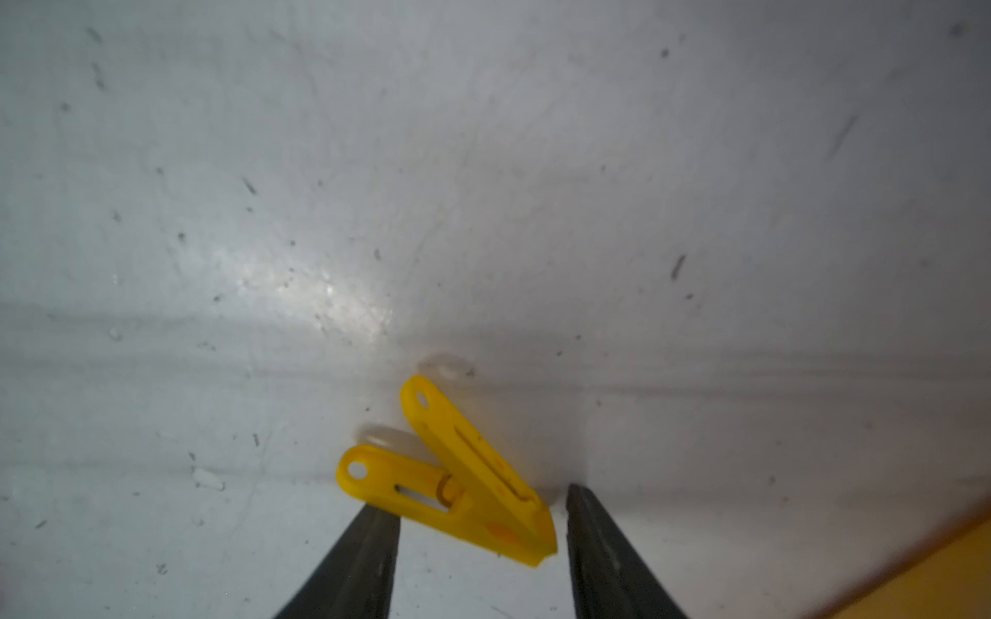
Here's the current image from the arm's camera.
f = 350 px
you're the gripper. is the yellow clothespin at 497,514 less than 3 cm from your fingertips? (Y/N)
Y.
